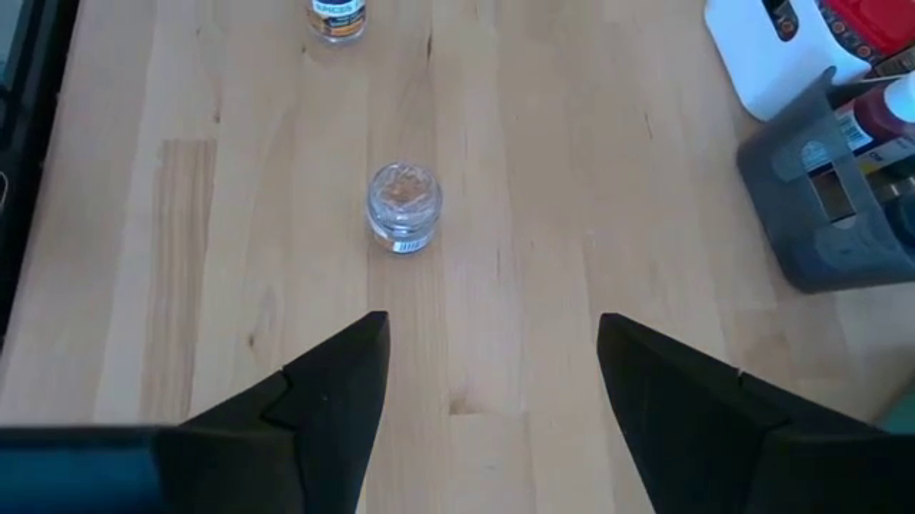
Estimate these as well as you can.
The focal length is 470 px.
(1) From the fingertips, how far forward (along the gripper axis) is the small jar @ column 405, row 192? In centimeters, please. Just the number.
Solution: 14.3
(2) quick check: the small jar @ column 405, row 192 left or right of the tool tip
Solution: left
